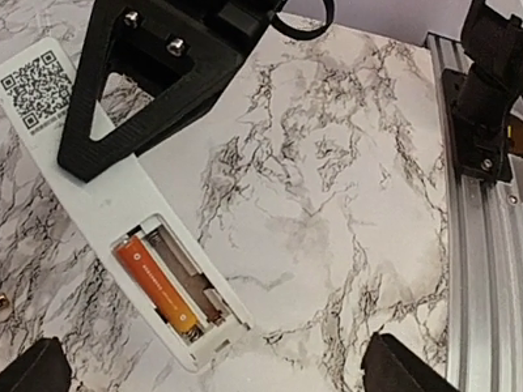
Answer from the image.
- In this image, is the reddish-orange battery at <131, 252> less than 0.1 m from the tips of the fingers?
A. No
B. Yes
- B
